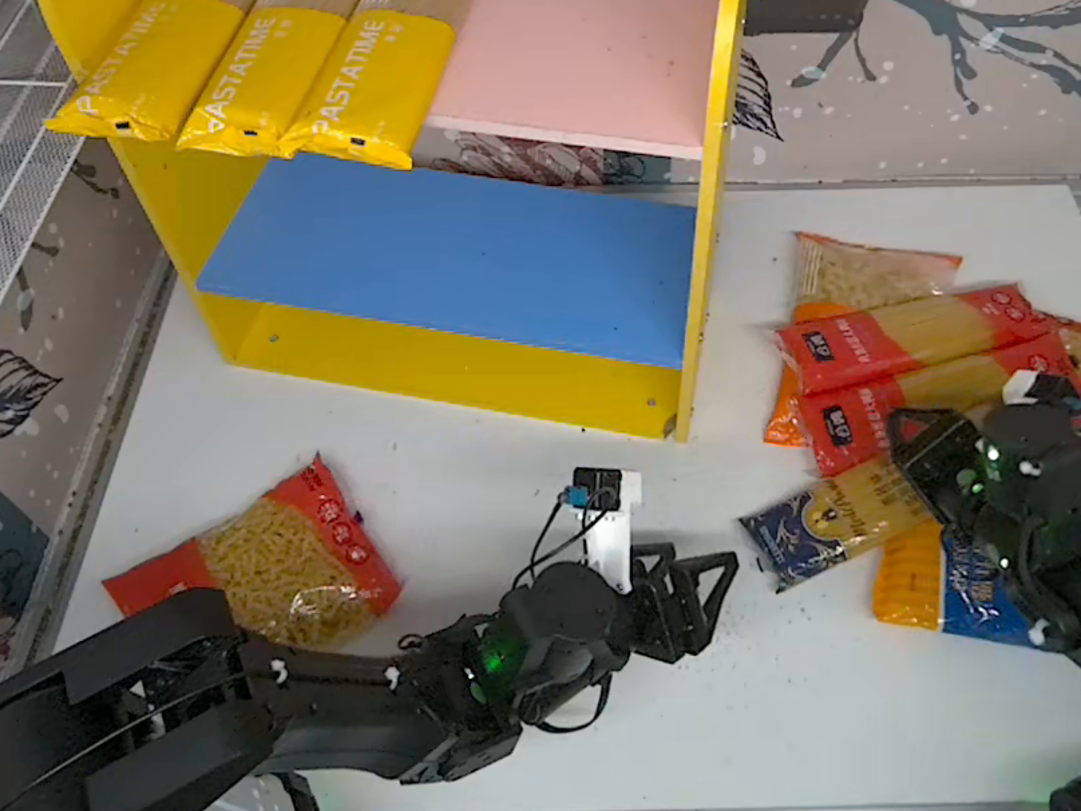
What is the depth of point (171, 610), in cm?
48.1
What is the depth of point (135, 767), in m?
0.436
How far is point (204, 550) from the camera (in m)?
0.894
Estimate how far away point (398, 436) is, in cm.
101.4
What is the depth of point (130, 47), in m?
0.747
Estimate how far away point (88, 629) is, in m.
0.890
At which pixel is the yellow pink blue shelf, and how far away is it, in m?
(549, 245), 0.987 m
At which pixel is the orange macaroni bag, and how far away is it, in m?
(831, 275), 1.087 m
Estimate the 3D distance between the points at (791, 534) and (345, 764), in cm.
47.2
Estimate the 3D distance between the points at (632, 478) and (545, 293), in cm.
25.3
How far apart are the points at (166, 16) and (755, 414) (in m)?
0.663
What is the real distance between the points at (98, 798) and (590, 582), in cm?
31.0
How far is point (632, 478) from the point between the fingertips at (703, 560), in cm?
11.8
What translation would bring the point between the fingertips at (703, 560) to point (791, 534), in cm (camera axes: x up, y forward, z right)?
-0.3, 9.0, 9.1
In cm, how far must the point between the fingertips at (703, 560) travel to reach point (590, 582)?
18.6
